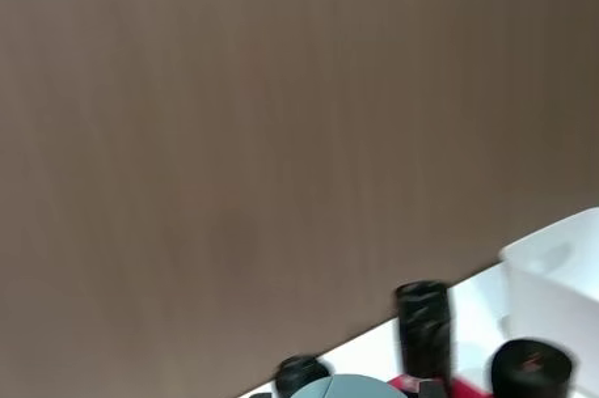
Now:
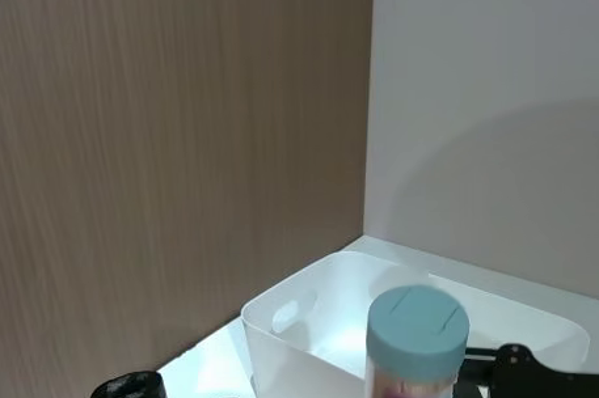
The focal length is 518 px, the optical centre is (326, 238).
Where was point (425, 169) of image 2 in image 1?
out of view
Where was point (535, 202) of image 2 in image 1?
out of view
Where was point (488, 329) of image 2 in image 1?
out of view
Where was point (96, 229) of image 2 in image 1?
[376, 173]
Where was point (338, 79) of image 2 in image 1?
out of view
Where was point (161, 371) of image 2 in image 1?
hidden
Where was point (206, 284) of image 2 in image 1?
[458, 234]
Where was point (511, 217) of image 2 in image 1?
out of view
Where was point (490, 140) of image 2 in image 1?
out of view
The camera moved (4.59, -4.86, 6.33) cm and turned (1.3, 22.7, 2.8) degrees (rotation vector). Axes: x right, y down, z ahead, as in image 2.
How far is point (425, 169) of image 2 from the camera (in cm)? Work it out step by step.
In image 1: out of view, so can't triangulate
Estimated depth ≈ 83.4 cm
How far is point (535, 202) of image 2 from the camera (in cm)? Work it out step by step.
In image 1: out of view, so can't triangulate
Estimated depth ≈ 75.1 cm
